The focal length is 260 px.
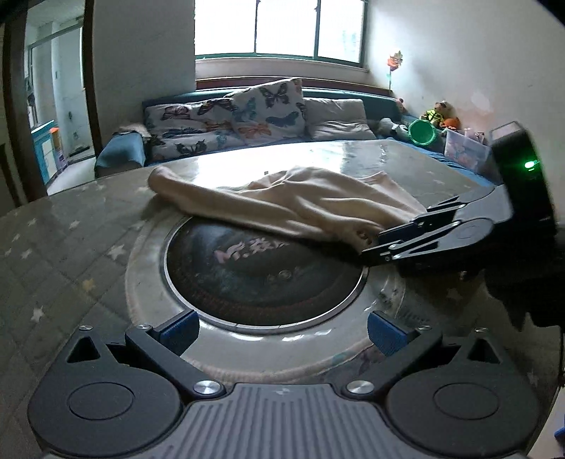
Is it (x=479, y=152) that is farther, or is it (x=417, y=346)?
(x=479, y=152)

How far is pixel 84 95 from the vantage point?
97.40 inches

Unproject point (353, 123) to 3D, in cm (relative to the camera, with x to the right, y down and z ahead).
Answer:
(55.8, -102.6, 190.2)

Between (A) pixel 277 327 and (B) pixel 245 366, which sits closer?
(B) pixel 245 366

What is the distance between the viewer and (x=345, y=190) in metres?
0.364

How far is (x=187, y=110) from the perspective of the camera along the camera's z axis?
147.7 cm

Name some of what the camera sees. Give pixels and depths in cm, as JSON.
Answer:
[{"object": "dark round plate", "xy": [261, 272], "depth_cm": 26.9}, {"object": "garment", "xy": [283, 198], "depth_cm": 35.5}, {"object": "table", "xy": [71, 226], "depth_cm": 31.6}]

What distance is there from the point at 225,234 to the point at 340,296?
6.20 inches

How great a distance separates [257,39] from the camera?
2.036 meters

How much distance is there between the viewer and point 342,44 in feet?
7.615

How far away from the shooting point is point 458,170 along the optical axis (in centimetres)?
151.3

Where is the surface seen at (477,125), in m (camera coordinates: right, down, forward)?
(1.609, -1.034, 1.556)

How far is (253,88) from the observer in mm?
1583

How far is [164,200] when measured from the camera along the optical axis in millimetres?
376

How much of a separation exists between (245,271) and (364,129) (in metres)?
1.999

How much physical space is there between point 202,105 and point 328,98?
1.056 meters

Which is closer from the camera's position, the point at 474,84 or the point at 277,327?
the point at 277,327

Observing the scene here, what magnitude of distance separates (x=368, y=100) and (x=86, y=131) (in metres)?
3.856
